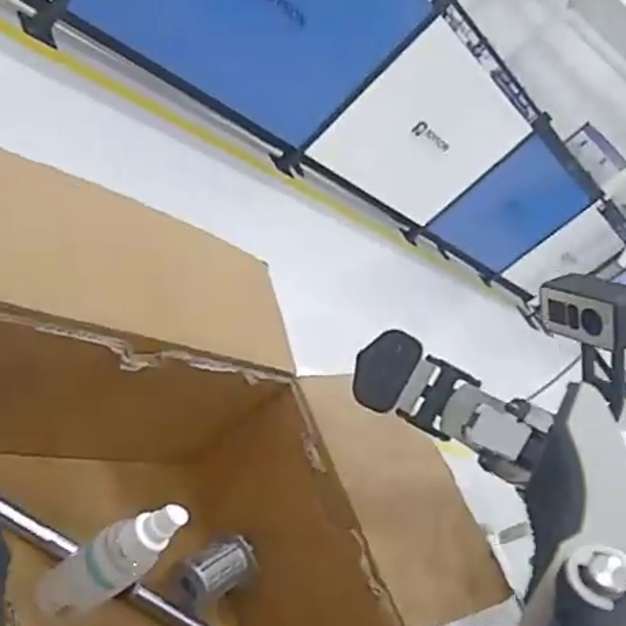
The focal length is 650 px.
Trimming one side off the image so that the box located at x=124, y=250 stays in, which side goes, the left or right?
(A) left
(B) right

B

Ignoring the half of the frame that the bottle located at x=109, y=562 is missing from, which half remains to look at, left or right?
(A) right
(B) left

B

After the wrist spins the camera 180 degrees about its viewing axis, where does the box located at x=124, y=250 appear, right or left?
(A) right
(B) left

A

